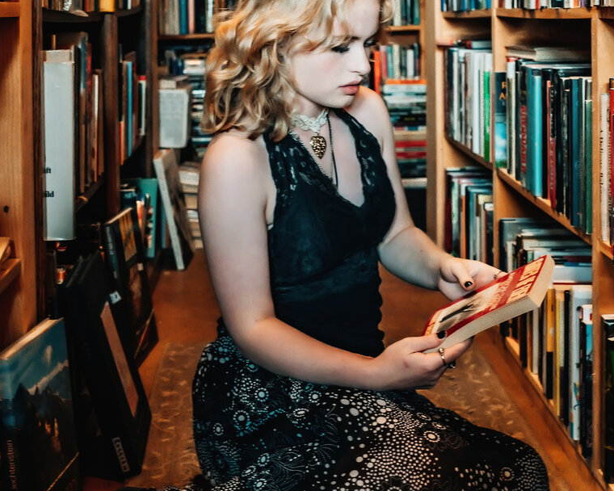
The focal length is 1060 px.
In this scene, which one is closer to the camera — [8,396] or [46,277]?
[8,396]

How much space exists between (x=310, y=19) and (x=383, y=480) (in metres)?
0.71

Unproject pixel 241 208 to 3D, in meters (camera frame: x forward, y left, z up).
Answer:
(1.68, 0.10, 0.06)

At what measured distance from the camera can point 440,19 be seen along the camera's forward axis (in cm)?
398

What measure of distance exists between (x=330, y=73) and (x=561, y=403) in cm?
94

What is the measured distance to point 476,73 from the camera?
3.20 metres

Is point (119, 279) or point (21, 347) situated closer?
point (21, 347)

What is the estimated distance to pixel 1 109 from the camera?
69.5 inches

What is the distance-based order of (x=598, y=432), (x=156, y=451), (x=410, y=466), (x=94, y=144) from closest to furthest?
(x=410, y=466)
(x=598, y=432)
(x=156, y=451)
(x=94, y=144)

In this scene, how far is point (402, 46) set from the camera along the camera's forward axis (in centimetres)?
540

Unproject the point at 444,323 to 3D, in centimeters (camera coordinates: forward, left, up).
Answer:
(158, -21, -12)

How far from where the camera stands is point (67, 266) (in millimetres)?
2416

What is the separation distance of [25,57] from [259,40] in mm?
413

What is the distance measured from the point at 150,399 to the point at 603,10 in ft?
4.81

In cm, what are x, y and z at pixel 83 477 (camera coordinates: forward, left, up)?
(221, 47, -49)

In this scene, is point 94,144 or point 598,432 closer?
point 598,432

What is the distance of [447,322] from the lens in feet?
5.16

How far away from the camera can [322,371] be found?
161cm

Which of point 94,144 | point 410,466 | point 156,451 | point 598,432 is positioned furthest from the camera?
point 94,144

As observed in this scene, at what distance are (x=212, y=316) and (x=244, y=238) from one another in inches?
72.8

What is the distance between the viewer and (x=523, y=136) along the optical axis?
2.58m

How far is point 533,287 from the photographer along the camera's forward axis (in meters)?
1.40

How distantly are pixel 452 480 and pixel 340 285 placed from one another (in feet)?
1.27
